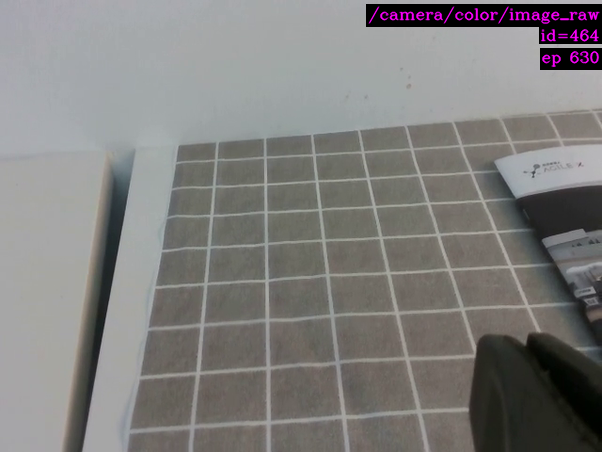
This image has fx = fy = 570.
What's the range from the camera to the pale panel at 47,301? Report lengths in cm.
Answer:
48.5
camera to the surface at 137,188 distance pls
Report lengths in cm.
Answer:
59.2
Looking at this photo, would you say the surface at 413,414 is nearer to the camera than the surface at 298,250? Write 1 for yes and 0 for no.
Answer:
1
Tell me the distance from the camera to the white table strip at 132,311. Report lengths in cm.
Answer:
47.4
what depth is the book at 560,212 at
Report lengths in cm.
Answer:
52.0
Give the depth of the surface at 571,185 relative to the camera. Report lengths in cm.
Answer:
54.4
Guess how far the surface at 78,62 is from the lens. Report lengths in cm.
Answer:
55.3
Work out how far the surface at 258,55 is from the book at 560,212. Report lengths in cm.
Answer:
32.2
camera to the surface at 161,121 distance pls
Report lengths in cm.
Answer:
61.5
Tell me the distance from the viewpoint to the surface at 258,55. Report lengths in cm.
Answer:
56.4
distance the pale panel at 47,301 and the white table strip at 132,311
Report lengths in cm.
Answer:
7.5
